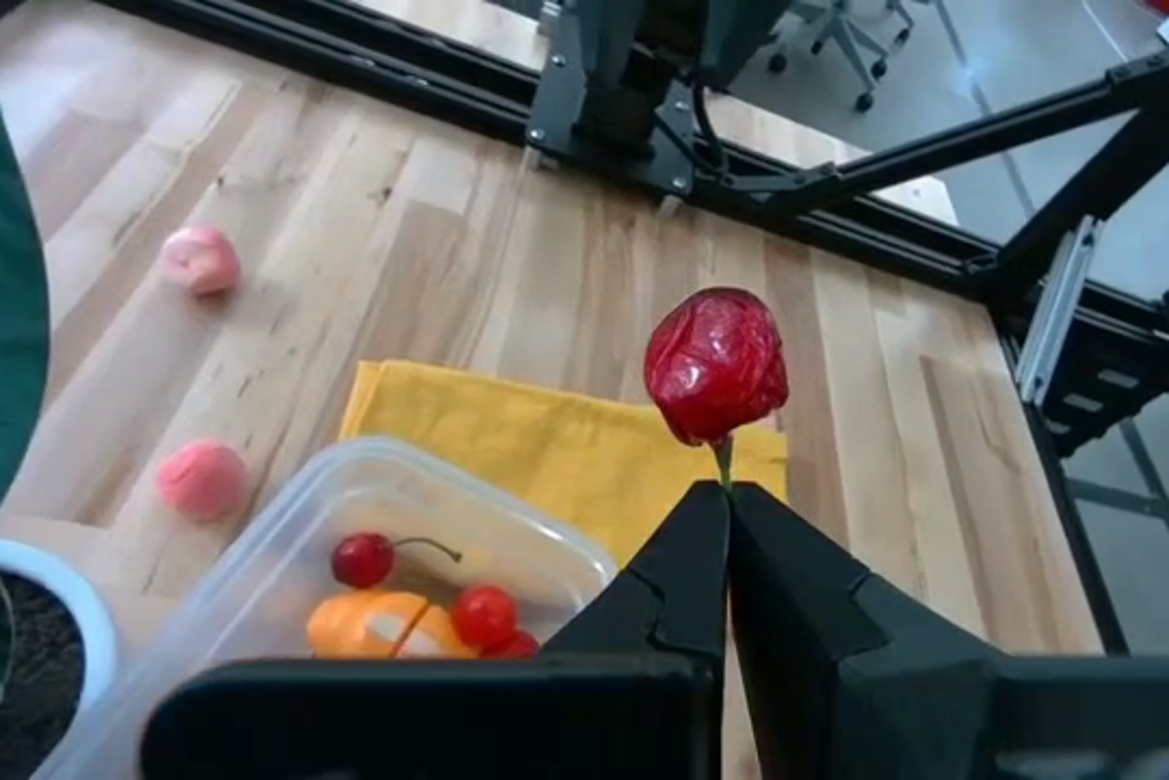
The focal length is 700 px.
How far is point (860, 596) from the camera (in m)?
0.069
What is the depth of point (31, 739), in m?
0.187
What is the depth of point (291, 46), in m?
0.472
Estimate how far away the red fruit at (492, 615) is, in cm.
26.9
